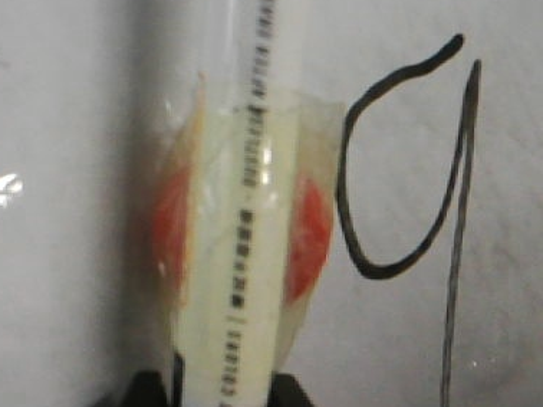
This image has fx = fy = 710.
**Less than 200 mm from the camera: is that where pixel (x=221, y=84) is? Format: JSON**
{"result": true}

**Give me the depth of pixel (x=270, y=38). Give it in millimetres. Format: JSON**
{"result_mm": 96}

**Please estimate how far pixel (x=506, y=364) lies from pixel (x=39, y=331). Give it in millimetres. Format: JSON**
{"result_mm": 137}

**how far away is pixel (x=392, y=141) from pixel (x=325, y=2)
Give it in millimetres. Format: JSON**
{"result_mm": 35}

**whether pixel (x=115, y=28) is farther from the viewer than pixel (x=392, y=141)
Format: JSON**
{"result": false}

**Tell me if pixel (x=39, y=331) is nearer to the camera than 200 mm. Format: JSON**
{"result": true}

